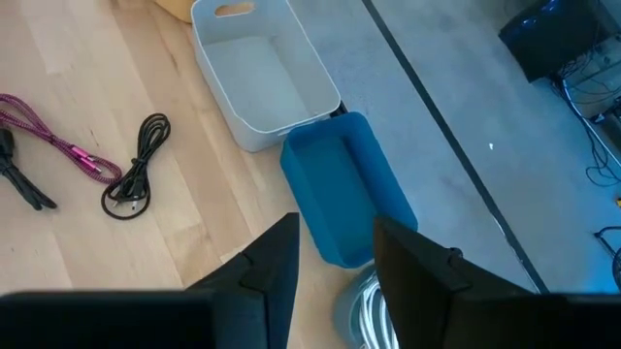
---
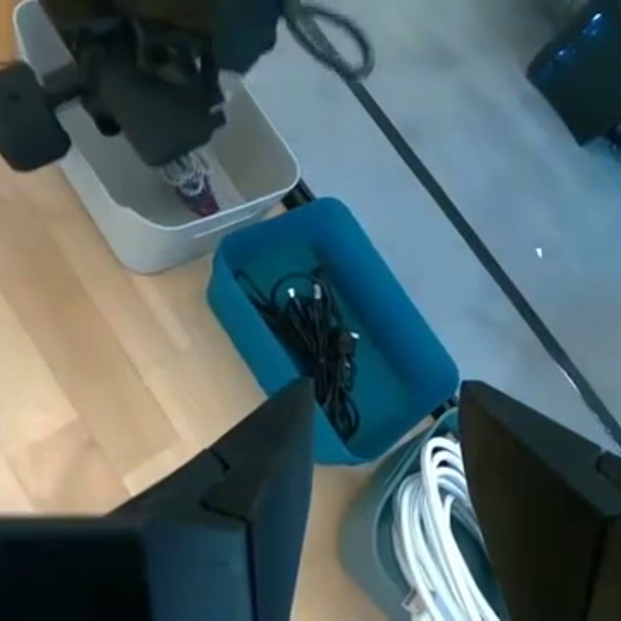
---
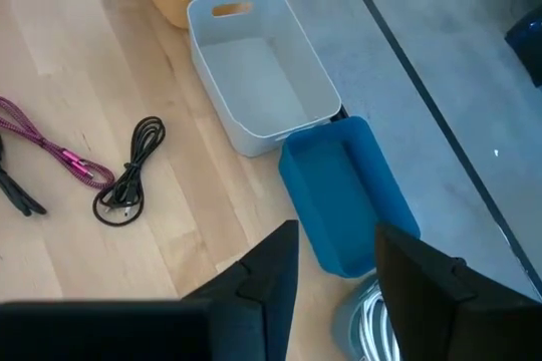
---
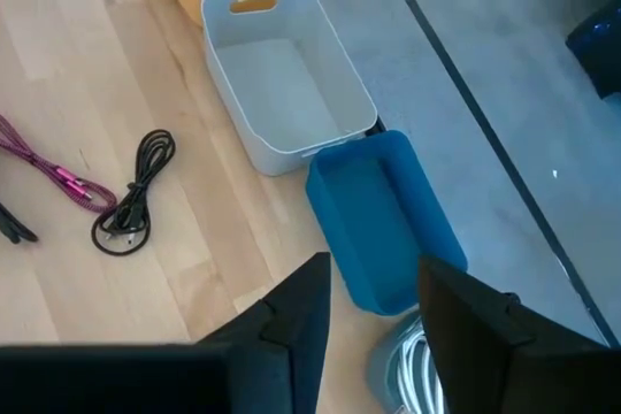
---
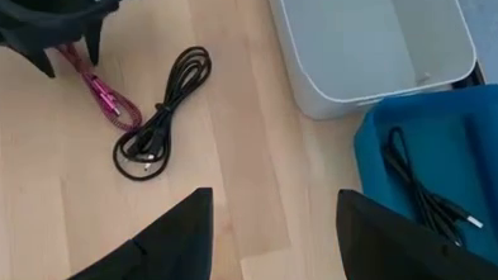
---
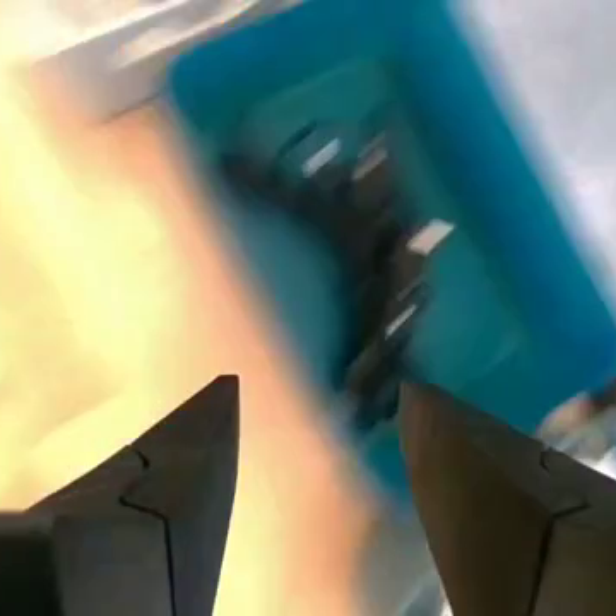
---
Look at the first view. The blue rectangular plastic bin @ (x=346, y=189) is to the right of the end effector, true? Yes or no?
yes

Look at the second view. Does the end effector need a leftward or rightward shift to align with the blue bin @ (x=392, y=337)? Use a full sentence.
For alignment with the blue bin @ (x=392, y=337), the direction of travel is right.

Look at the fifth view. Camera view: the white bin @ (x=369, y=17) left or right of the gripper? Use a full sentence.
To grasp the white bin @ (x=369, y=17), the jaws have to slide right.

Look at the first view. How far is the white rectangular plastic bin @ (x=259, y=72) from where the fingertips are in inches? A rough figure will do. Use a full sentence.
From the end effector fingertips to the white rectangular plastic bin @ (x=259, y=72) it is 16 inches.

